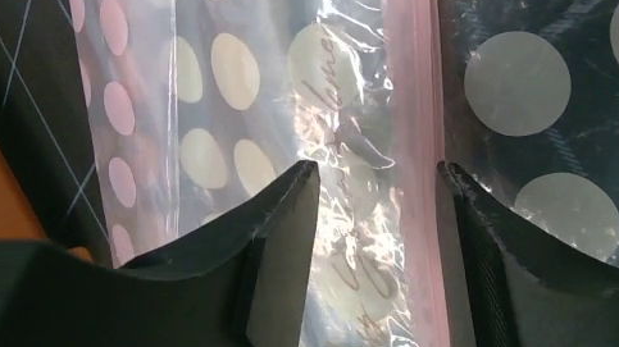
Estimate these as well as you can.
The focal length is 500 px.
How far are the tips of the gripper jaws from the polka-dotted bag seen at (299, 56) in m?
Answer: 0.054 meters
